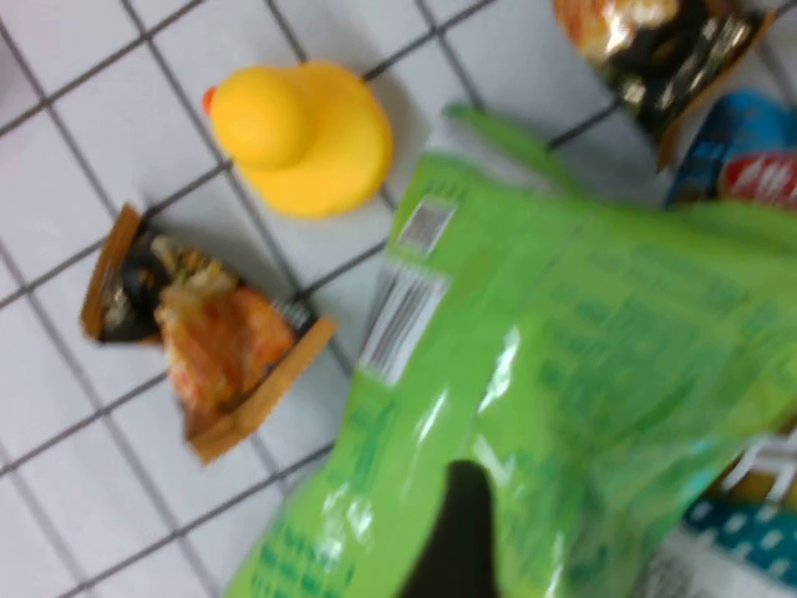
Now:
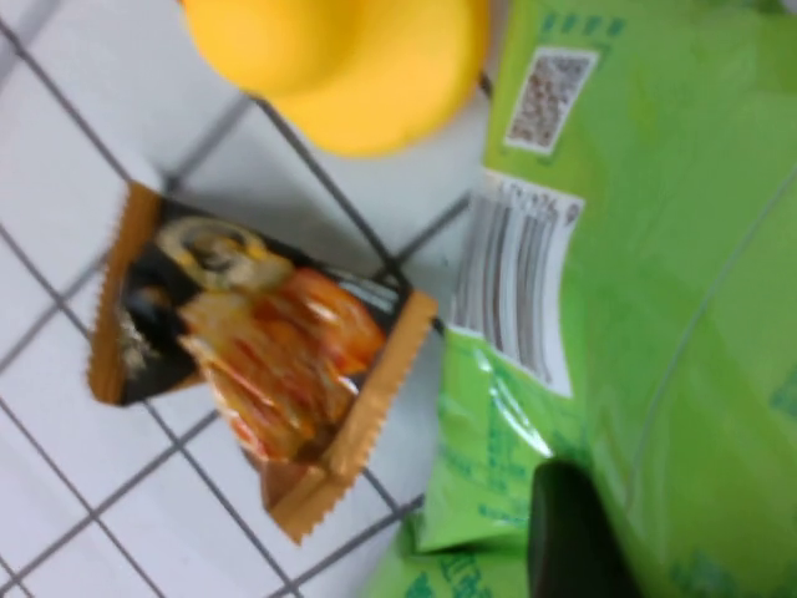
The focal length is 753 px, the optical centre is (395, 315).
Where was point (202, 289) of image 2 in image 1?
[172, 283]
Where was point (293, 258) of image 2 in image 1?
[236, 279]
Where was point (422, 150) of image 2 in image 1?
[335, 222]
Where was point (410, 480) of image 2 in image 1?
[287, 451]
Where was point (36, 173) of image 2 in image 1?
[40, 190]
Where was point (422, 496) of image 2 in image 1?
[294, 464]
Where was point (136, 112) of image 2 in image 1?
[133, 161]
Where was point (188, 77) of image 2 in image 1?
[179, 145]
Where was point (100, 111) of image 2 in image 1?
[105, 155]
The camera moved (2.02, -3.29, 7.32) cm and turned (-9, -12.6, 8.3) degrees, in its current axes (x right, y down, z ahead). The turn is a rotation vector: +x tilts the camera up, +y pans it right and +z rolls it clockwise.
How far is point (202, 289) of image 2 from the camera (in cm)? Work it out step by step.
In image 1: (172, 283)
Lens distortion: small
Without the rotation = (172, 283) rotated by (9, 12.6, -8.3) degrees = (331, 187)
Parallax in x = 331 − 202 = 129 px
Pixels from centre = 331 − 395 = -64 px
Depth = (focal length × move right − pixels from centre × move ahead) ÷ parallax = (753 × 2.02 − (-64) × 7.32) ÷ 129 = (1521.06 − (-468.48)) ÷ 129 = 1989.54 ÷ 129 = 15.4 cm
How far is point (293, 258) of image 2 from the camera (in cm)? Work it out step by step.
In image 1: (236, 279)
Lens distortion: small
Without the rotation = (236, 279) rotated by (9, 12.6, -8.3) degrees = (390, 172)
Parallax in x = 390 − 293 = 97 px
Pixels from centre = 390 − 395 = -5 px
Depth = (focal length × move right − pixels from centre × move ahead) ÷ parallax = (753 × 2.02 − (-5) × 7.32) ÷ 97 = (1521.06 − (-36.6)) ÷ 97 = 1557.66 ÷ 97 = 16.1 cm
